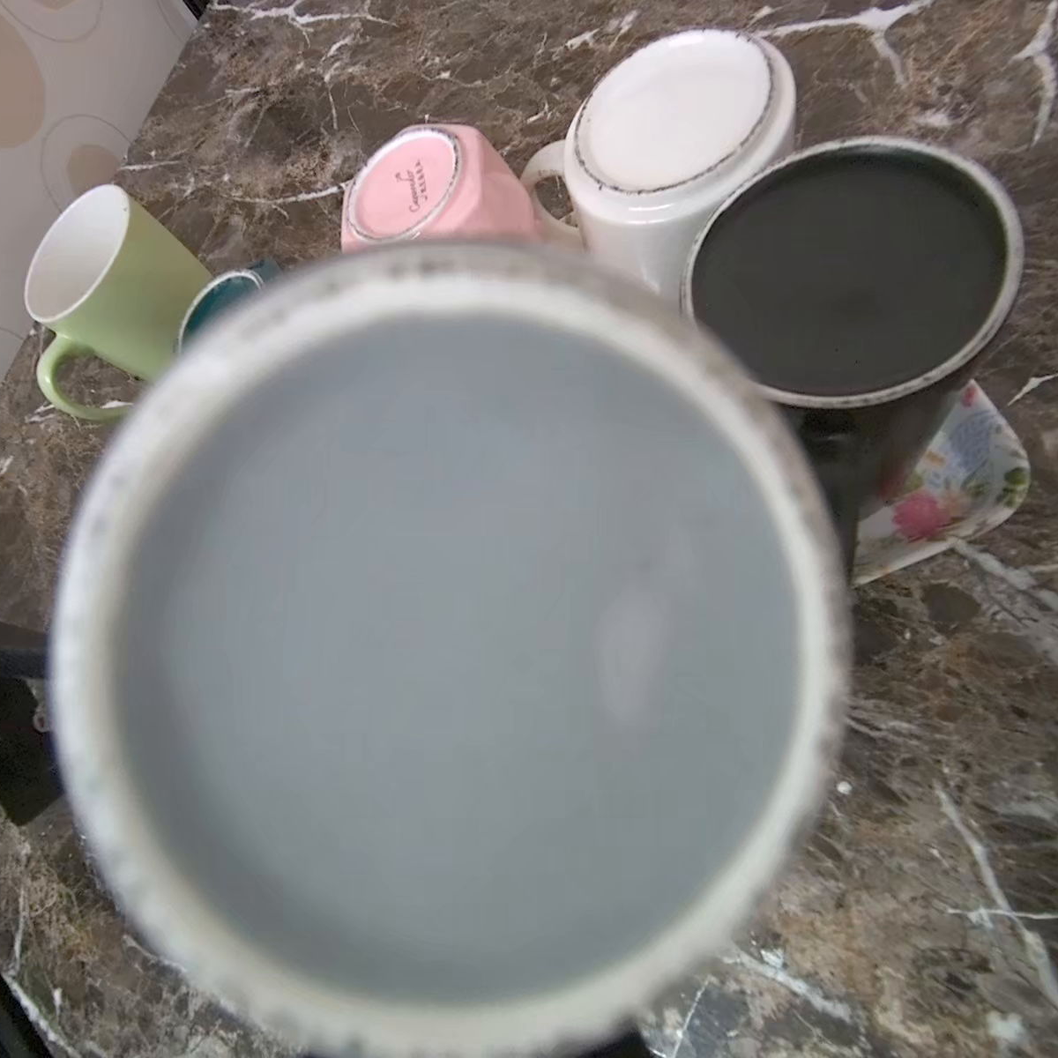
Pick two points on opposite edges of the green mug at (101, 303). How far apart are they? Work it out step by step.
Real size ≈ 10.3 cm
Opposite edges: (36, 375), (168, 232)
Size in pixels = √((168 − 36)² + (375 − 232)²) = 195 px
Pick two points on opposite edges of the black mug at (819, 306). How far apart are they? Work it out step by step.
Real size ≈ 7.9 cm
Opposite edges: (701, 233), (958, 393)
Size in pixels = √((958 − 701)² + (393 − 233)²) = 303 px
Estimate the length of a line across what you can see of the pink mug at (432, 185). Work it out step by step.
Real size ≈ 6.4 cm
Opposite edges: (347, 189), (519, 181)
Size in pixels = √((519 − 347)² + (189 − 181)²) = 172 px
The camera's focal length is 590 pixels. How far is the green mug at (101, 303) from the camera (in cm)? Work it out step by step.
Depth = focal length × real size / size in pixels = 590 × 10.3 / 195 = 31.2 cm
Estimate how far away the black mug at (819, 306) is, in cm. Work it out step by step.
Depth = focal length × real size / size in pixels = 590 × 7.9 / 303 = 15.4 cm
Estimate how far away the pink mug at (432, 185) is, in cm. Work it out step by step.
Depth = focal length × real size / size in pixels = 590 × 6.4 / 172 = 22.0 cm
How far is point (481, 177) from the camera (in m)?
0.203
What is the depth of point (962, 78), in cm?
26.2
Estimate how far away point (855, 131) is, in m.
0.275
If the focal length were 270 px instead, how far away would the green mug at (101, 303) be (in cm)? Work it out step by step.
Depth = focal length × real size / size in pixels = 270 × 10.3 / 195 = 14.3 cm
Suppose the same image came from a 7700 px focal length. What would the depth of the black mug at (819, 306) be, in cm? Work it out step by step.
Depth = focal length × real size / size in pixels = 7700 × 7.9 / 303 = 200.8 cm
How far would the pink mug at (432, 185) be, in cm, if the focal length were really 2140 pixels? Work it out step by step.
Depth = focal length × real size / size in pixels = 2140 × 6.4 / 172 = 79.6 cm
